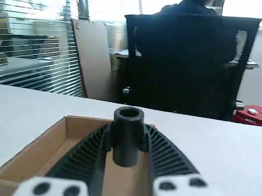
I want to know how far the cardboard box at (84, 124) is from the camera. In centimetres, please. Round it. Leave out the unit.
31

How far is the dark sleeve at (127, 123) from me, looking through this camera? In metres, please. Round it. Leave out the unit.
0.11

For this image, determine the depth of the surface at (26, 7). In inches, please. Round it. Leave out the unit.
34

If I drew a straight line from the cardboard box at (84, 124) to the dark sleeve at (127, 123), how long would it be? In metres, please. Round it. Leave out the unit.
0.21

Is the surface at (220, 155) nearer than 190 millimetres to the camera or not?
No.

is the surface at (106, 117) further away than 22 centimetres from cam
Yes.

